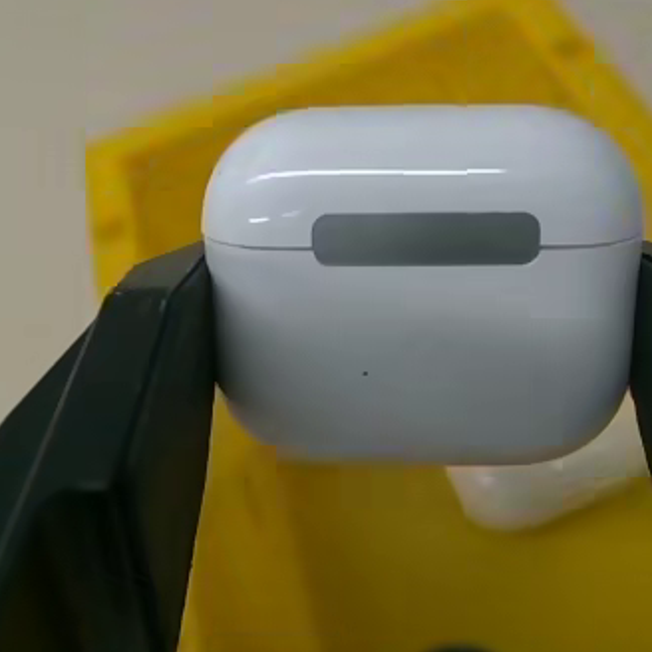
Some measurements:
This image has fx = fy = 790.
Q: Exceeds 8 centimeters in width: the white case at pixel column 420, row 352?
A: No
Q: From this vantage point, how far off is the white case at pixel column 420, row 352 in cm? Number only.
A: 8.5
